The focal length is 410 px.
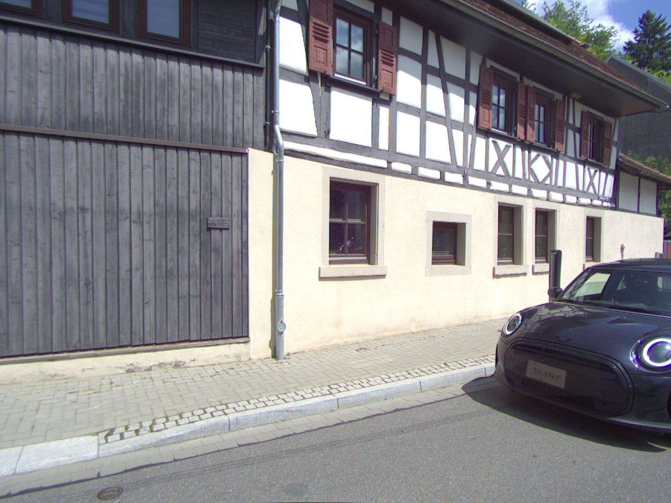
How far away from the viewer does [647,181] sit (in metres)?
14.7

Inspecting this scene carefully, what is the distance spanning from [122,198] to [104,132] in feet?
2.26

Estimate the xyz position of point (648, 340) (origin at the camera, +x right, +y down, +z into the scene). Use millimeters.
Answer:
(2748, 755, 3767)

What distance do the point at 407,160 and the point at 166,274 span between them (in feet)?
14.2

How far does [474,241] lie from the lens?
791 centimetres

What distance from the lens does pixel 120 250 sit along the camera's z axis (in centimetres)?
446

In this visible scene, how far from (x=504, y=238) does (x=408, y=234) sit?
3.55 m

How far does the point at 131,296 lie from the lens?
14.8ft

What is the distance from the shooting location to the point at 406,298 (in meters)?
6.82

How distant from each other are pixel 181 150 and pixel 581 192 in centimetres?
1076

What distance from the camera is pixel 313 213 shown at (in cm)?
566

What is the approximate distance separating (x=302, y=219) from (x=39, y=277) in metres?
3.05

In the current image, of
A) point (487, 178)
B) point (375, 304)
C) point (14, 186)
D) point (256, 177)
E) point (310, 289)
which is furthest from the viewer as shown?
point (487, 178)

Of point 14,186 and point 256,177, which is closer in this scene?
point 14,186

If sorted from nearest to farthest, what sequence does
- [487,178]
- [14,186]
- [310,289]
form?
[14,186]
[310,289]
[487,178]

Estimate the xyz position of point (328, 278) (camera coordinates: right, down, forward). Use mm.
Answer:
(-101, 367, 5870)

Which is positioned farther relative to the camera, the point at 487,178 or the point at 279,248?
the point at 487,178

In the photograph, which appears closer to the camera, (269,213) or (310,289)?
(269,213)

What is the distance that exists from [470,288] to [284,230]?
412cm

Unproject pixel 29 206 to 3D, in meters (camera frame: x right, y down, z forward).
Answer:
(-3.13, -0.44, 4.07)

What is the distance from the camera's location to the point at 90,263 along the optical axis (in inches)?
168

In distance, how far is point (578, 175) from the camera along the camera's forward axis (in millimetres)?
11275

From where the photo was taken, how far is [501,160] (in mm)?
8935
